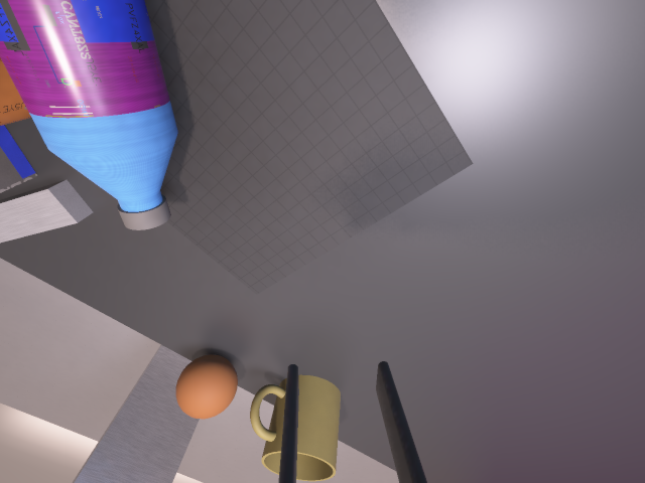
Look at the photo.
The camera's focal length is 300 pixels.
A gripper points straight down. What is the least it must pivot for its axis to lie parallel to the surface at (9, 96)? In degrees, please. 0
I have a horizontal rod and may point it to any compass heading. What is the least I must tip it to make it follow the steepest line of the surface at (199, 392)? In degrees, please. 50
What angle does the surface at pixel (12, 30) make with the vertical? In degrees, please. 88
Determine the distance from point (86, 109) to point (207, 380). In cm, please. 27.7
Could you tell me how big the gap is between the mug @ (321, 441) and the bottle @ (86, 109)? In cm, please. 22.7
